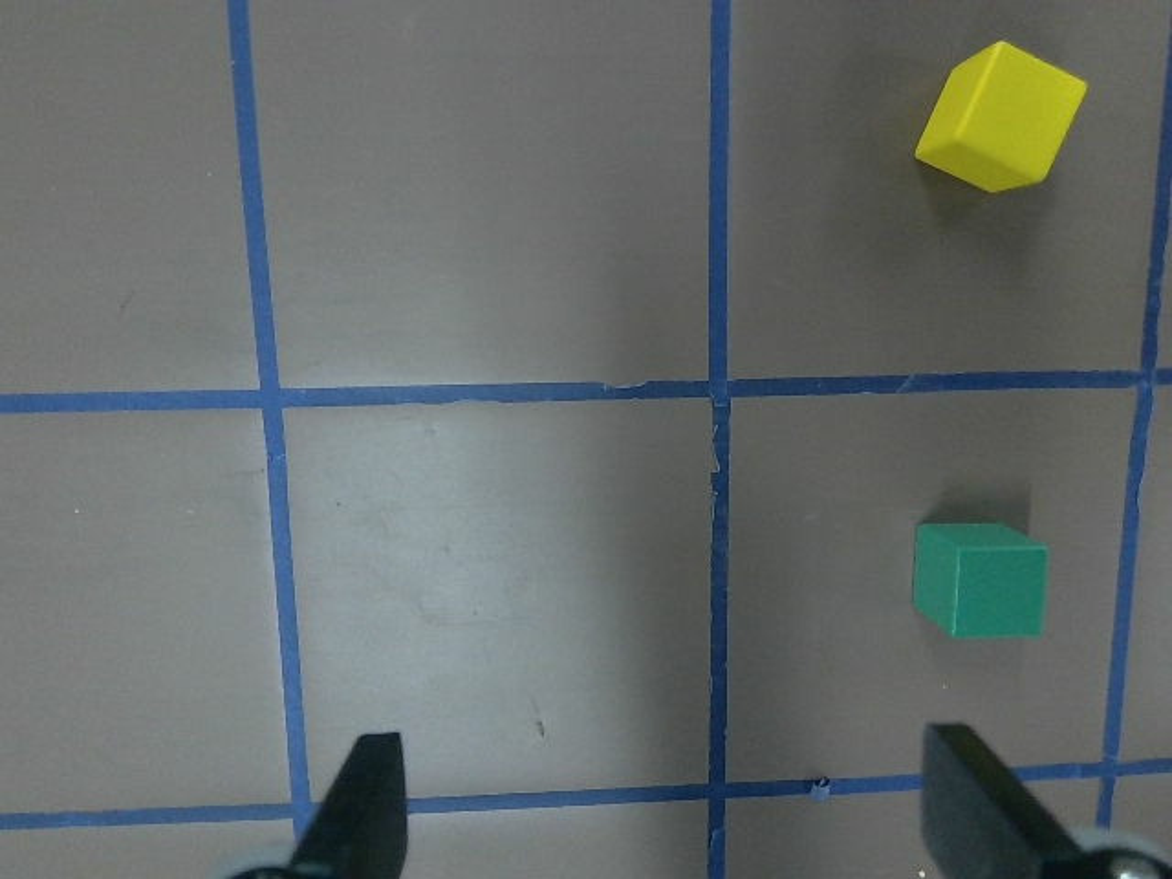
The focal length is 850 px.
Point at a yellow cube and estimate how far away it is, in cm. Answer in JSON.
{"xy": [1002, 119], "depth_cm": 40.1}
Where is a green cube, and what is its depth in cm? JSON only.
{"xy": [980, 579], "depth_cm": 43.7}
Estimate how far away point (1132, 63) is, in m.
0.45
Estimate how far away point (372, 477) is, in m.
0.46
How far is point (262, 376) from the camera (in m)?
0.45
